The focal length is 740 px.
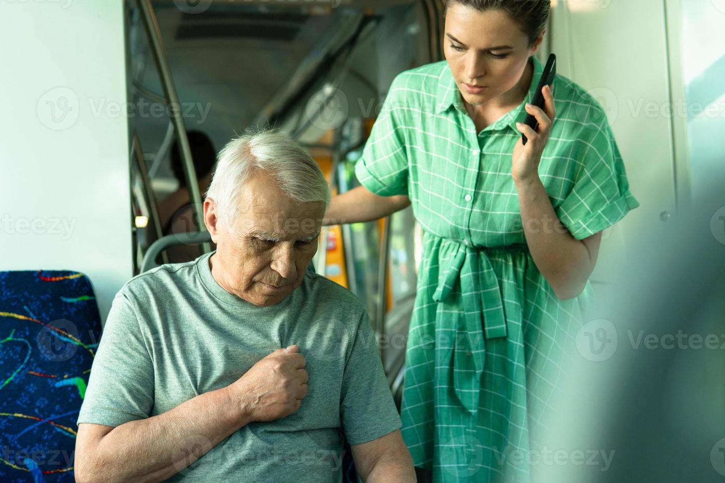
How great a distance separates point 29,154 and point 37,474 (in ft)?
2.79

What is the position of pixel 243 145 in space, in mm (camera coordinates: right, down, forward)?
(-265, -216, 1648)

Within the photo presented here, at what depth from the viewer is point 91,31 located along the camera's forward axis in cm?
208

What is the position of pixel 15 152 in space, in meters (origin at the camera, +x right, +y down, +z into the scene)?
(-0.95, -0.24, 2.02)

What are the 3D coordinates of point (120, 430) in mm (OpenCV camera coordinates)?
(-484, 377, 1473)

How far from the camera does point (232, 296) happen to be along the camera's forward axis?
169cm

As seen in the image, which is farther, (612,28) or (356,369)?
(612,28)

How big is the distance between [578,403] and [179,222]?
3288 millimetres

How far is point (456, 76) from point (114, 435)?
1086mm

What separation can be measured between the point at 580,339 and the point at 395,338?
1.61 meters

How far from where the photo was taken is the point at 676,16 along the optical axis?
2261 millimetres

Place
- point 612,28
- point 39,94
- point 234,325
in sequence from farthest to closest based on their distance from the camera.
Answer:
1. point 612,28
2. point 39,94
3. point 234,325

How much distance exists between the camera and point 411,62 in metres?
4.29

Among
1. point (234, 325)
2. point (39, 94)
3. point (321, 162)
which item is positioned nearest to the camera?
point (234, 325)

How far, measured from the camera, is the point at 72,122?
2.06 meters

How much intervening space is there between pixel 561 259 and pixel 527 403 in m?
0.39

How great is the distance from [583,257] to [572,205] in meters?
0.13

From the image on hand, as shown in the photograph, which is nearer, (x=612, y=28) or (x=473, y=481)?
(x=473, y=481)

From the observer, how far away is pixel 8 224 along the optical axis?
2019 mm

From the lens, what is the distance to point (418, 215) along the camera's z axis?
6.47ft

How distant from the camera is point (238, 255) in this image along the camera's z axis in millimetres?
1618

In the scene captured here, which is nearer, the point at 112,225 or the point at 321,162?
the point at 112,225

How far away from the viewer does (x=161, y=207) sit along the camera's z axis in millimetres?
3790
